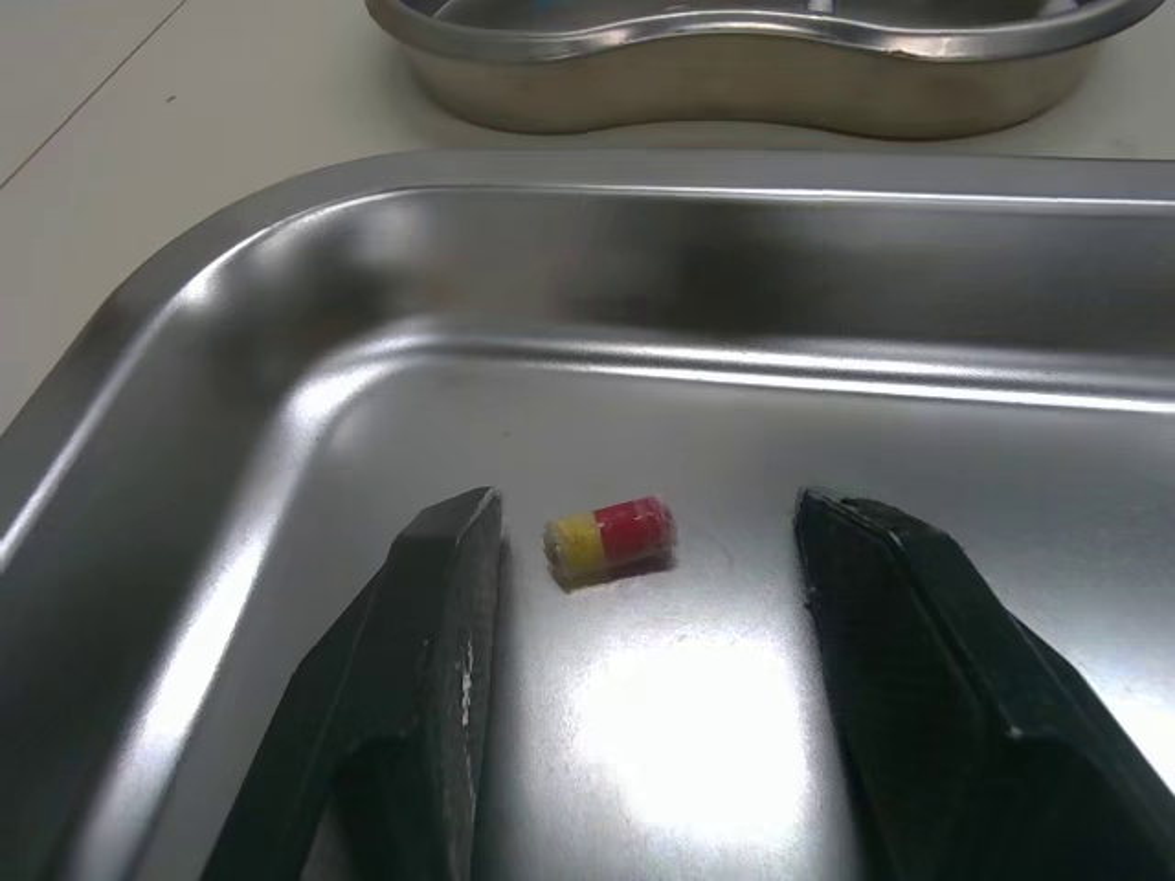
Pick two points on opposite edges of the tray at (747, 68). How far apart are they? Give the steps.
Actual size ≈ 13.8 cm
Opposite edges: (415, 68), (1085, 68)
Size in pixels = 1085 - 415 = 670 px
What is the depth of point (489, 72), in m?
0.151
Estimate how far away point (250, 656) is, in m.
0.102
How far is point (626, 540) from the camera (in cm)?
9.7
